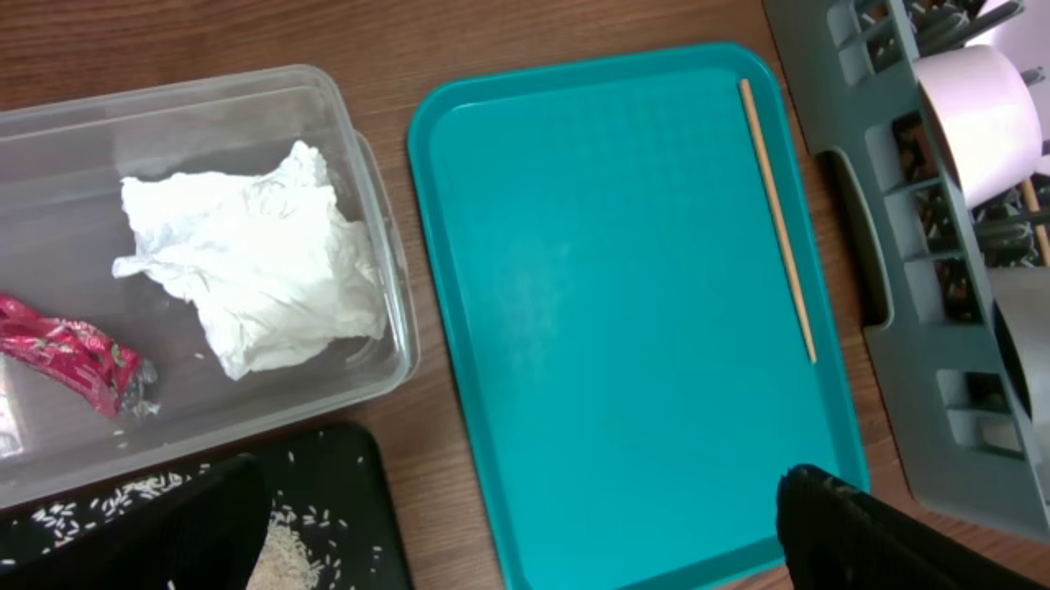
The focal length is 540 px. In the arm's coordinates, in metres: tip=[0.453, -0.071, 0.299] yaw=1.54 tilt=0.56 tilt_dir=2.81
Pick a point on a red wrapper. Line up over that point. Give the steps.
Red wrapper: at (63, 346)
Spot straight below the gripper: (449, 373)
Gap right in the image ≈ -0.236 m
Gap up in the image ≈ 0.019 m
Image right, in the arm's axes = (cos(yaw), sin(yaw)) = (cos(1.54), sin(1.54)) = (0.031, 1.000)
Image up, in the arm's axes = (-sin(yaw), cos(yaw)) = (-1.000, 0.031)
Move = gap right × image right + gap up × image up = -0.236 × (0.031, 1.000) + 0.019 × (-1.000, 0.031) = (-0.026, -0.235) m
New position = tip + move = (0.453, -0.071) + (-0.026, -0.235) = (0.427, -0.306) m
Length of the move = √((-0.026)² + (-0.235)²) = 0.236 m
Lined up before the move (within 0.02 m)? 0.236 ≥ 0.02, so no
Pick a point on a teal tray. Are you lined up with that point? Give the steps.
Teal tray: at (647, 395)
Spot straight below the gripper: (449, 373)
Gap right in the image ≈ 0.153 m
Gap up in the image ≈ -0.017 m
Image right, in the arm's axes = (cos(yaw), sin(yaw)) = (cos(1.54), sin(1.54)) = (0.031, 1.000)
Image up, in the arm's axes = (-sin(yaw), cos(yaw)) = (-1.000, 0.031)
Move = gap right × image right + gap up × image up = 0.153 × (0.031, 1.000) + (-0.017) × (-1.000, 0.031) = (0.022, 0.152) m
New position = tip + move = (0.453, -0.071) + (0.022, 0.152) = (0.475, 0.081) m
Length of the move = √(0.022² + 0.152²) = 0.154 m
Lined up (within 0.02 m)? 0.154 ≥ 0.02, so no
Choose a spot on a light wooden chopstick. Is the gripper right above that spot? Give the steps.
Light wooden chopstick: at (745, 84)
Spot straight below the gripper: (449, 373)
Gap right in the image ≈ 0.239 m
Gap up in the image ≈ 0.239 m
Image right, in the arm's axes = (cos(yaw), sin(yaw)) = (cos(1.54), sin(1.54)) = (0.031, 1.000)
Image up, in the arm's axes = (-sin(yaw), cos(yaw)) = (-1.000, 0.031)
Move = gap right × image right + gap up × image up = 0.239 × (0.031, 1.000) + 0.239 × (-1.000, 0.031) = (-0.232, 0.246) m
New position = tip + move = (0.453, -0.071) + (-0.232, 0.246) = (0.221, 0.175) m
Length of the move = √((-0.232)² + 0.246²) = 0.338 m
Lined up (within 0.02 m)? 0.338 ≥ 0.02, so no
